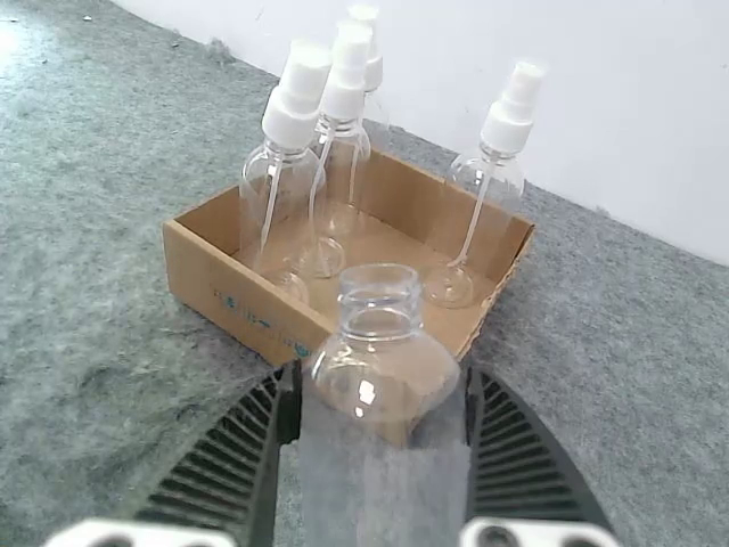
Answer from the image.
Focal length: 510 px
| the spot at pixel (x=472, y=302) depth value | 12.8 in |
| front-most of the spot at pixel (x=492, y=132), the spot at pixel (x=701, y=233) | the spot at pixel (x=492, y=132) |
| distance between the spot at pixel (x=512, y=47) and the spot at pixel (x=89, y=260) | 13.9 in |
